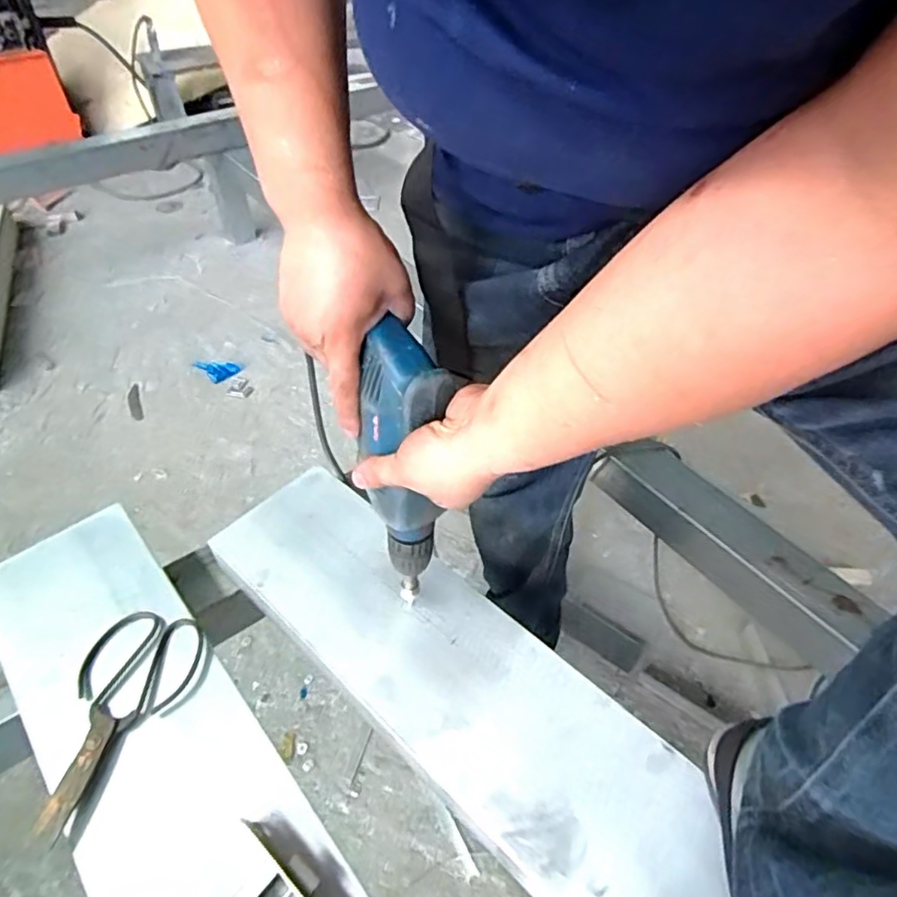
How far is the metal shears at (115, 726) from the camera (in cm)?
50.1
